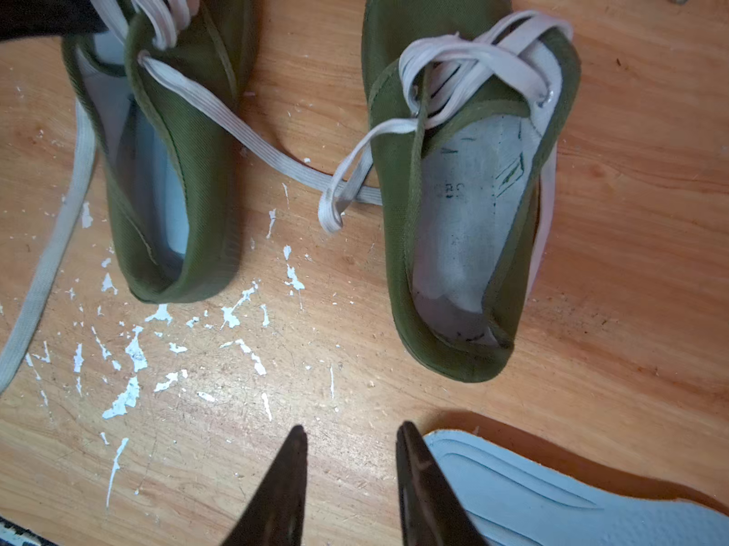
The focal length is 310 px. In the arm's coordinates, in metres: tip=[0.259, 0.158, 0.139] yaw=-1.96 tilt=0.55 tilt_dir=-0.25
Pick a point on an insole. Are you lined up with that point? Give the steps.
Insole: pixel (526, 505)
Where the gripper would land: (370, 357)
Gap right in the picture ≈ 0.103 m
Gap up in the picture ≈ -0.087 m
Picture right, in the arm's axes = (cos(yaw), sin(yaw)) = (cos(-1.96), sin(-1.96)) = (-0.379, -0.925)
Picture up, in the arm's axes = (-sin(yaw), cos(yaw)) = (0.925, -0.379)
Move = gap right * picture right + gap up * picture up = 0.103 * (-0.379, -0.925) + (-0.087) * (0.925, -0.379) = (-0.120, -0.062) m
Goal = tip + move = (0.259, 0.158) + (-0.120, -0.062) = (0.139, 0.096) m
Distance to move = sqrt((-0.120)^2 + (-0.062)^2) = 0.135 m
Lined up (within 0.02 m)? 0.135 >= 0.02, so no
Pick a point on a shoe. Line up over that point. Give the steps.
Shoe: pixel (471, 78)
Where the gripper would land: (370, 357)
Gap right in the picture ≈ 0.048 m
Gap up in the picture ≈ 0.135 m
Picture right, in the arm's axes = (cos(yaw), sin(yaw)) = (cos(-1.96), sin(-1.96)) = (-0.379, -0.925)
Picture up, in the arm's axes = (-sin(yaw), cos(yaw)) = (0.925, -0.379)
Move = gap right * picture right + gap up * picture up = 0.048 * (-0.379, -0.925) + 0.135 * (0.925, -0.379) = (0.107, -0.096) m
Goal = tip + move = (0.259, 0.158) + (0.107, -0.096) = (0.366, 0.062) m
Distance to move = sqrt(0.107^2 + (-0.096)^2) = 0.144 m
Lined up already (within 0.02 m)? 0.144 >= 0.02, so no
